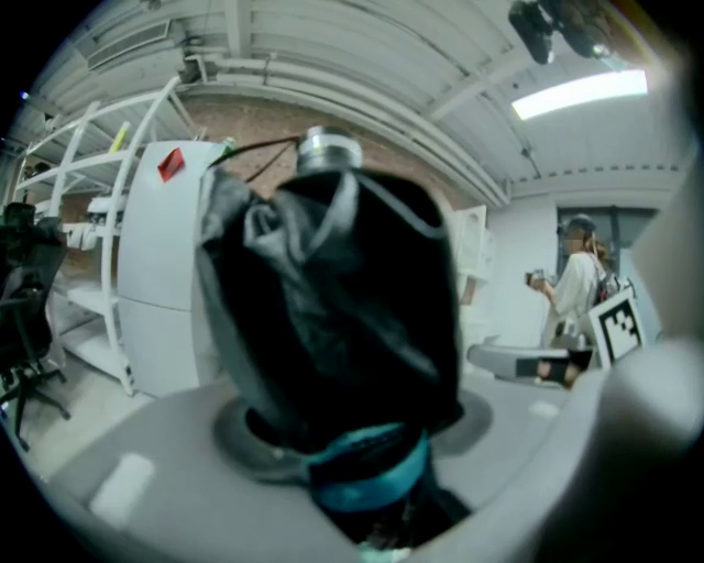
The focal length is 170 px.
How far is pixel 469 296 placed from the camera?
2020 mm

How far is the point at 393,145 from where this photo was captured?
1484mm

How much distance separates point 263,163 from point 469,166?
2.198 m

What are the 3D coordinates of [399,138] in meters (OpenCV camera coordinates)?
(0.492, -1.518, 1.393)

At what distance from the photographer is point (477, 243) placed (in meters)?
1.452

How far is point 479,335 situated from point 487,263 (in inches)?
41.70

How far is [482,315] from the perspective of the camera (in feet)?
6.188

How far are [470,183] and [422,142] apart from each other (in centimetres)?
94.8

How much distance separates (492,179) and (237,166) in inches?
110.23

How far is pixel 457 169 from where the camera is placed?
160.8 cm

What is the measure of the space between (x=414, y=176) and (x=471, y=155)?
0.758m

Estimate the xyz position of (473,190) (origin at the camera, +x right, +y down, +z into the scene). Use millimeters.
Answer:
(1713, -1295, 1884)

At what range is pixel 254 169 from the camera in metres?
1.070

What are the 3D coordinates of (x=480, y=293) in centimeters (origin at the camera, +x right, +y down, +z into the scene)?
(176.9, 16.1, 198.3)

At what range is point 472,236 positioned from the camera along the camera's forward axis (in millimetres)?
1529

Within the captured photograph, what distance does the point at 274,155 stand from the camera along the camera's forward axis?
1.104m

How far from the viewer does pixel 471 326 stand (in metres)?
1.325

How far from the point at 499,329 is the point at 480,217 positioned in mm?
1440
